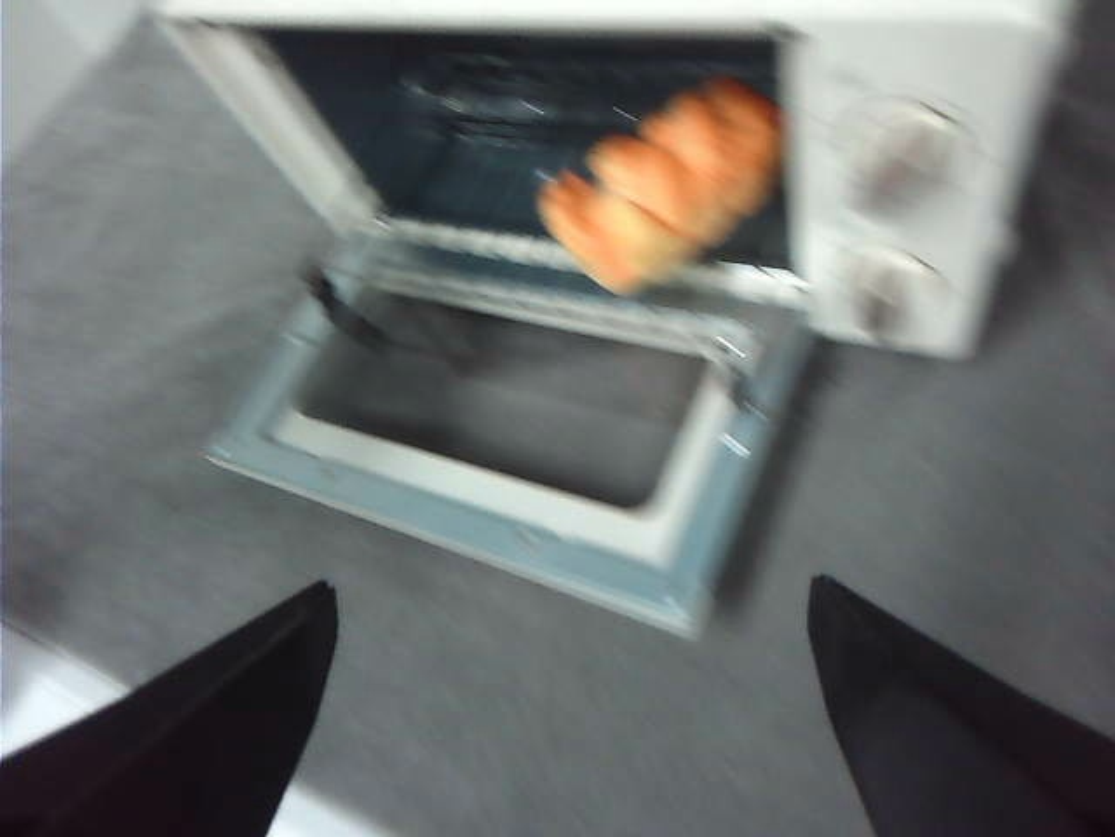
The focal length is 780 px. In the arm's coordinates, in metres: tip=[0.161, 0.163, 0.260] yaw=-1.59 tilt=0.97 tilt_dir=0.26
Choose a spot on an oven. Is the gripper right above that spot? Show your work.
Oven: pixel (924, 159)
Where the gripper would land: (792, 788)
Gap right in the picture ≈ 0.086 m
Gap up in the picture ≈ 0.171 m
Picture right, in the arm's axes = (cos(yaw), sin(yaw)) = (cos(-1.59), sin(-1.59)) = (-0.019, -1.000)
Picture up, in the arm's axes = (-sin(yaw), cos(yaw)) = (1.000, -0.019)
Move = gap right × picture right + gap up × picture up = 0.086 × (-0.019, -1.000) + 0.171 × (1.000, -0.019) = (0.169, -0.089) m
Goal = tip + move = (0.161, 0.163) + (0.169, -0.089) = (0.330, 0.074) m
Distance to move = √(0.169² + (-0.089)²) = 0.191 m
Lined up (within 0.02 m)? 0.191 ≥ 0.02, so no
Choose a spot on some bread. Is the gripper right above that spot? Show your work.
Bread: pixel (671, 175)
Where the gripper would land: (792, 788)
Gap right in the picture ≈ -0.001 m
Gap up in the picture ≈ 0.214 m
Picture right, in the arm's axes = (cos(yaw), sin(yaw)) = (cos(-1.59), sin(-1.59)) = (-0.019, -1.000)
Picture up, in the arm's axes = (-sin(yaw), cos(yaw)) = (1.000, -0.019)
Move = gap right × picture right + gap up × picture up = -0.001 × (-0.019, -1.000) + 0.214 × (1.000, -0.019) = (0.214, -0.003) m
Goal = tip + move = (0.161, 0.163) + (0.214, -0.003) = (0.375, 0.160) m
Distance to move = √(0.214² + (-0.003)²) = 0.214 m
Lined up (within 0.02 m)? 0.214 ≥ 0.02, so no
